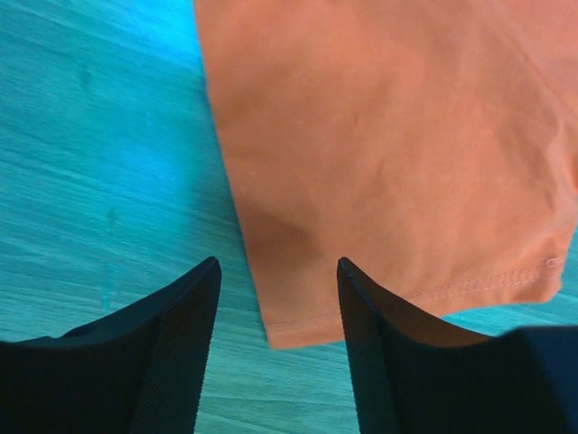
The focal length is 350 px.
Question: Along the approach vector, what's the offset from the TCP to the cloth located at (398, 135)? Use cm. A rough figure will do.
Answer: That'd be 5cm.

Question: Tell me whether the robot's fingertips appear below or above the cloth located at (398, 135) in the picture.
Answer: The robot's fingertips appear below the cloth located at (398, 135) in the picture.

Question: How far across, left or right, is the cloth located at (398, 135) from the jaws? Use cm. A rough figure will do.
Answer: 5cm to the right or so.

